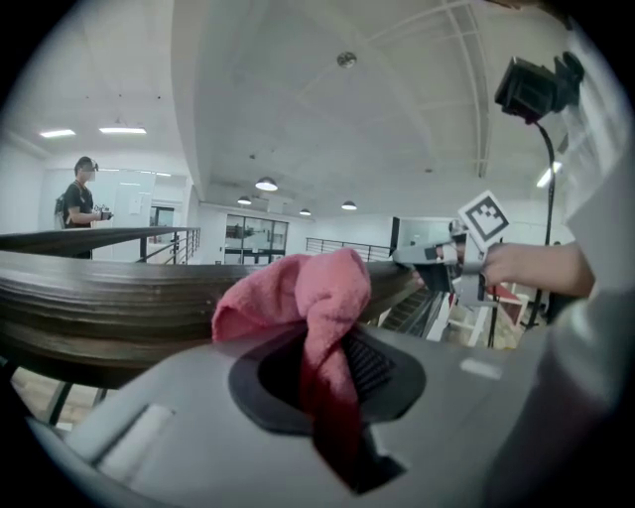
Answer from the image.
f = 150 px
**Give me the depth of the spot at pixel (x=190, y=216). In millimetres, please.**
3387

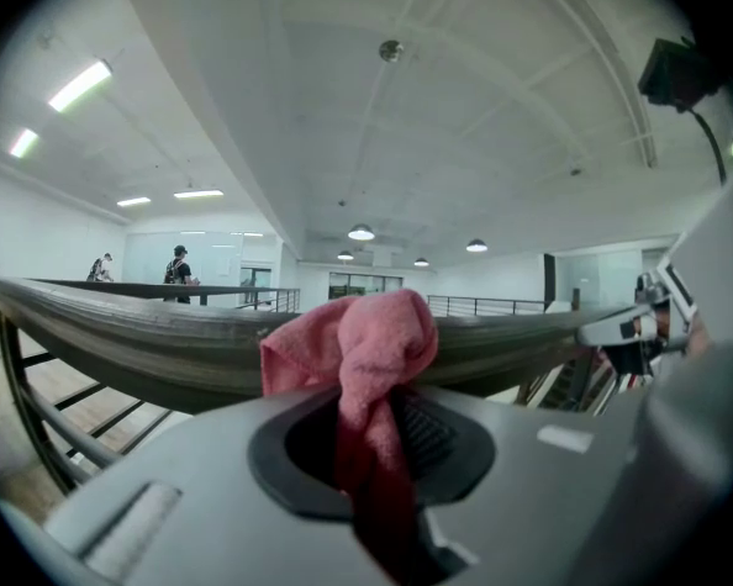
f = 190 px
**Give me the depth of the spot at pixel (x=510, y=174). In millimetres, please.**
2900

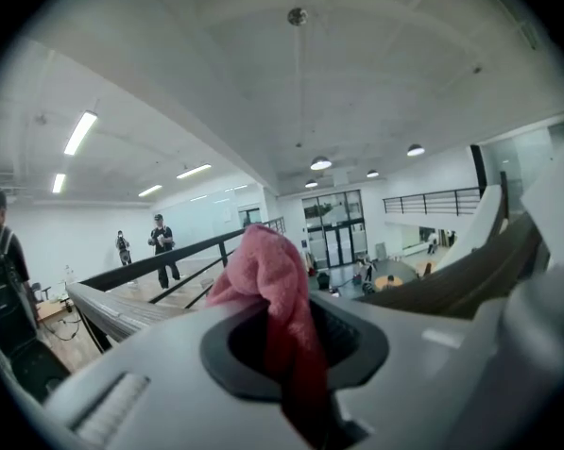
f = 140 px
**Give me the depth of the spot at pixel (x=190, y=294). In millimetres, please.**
2128

